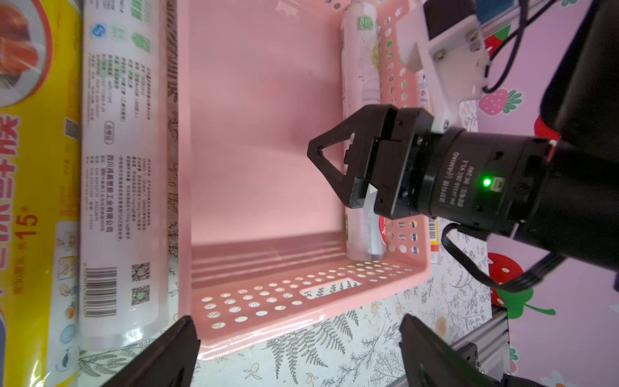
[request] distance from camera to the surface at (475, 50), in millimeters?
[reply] 149 millimeters
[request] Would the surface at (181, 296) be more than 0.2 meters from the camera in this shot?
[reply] no
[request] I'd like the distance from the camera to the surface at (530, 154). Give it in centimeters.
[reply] 11.7 centimeters
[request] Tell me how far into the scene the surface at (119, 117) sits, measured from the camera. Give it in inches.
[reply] 5.5 inches
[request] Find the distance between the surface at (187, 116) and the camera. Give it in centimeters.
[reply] 13.3 centimeters
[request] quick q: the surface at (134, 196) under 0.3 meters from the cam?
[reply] yes
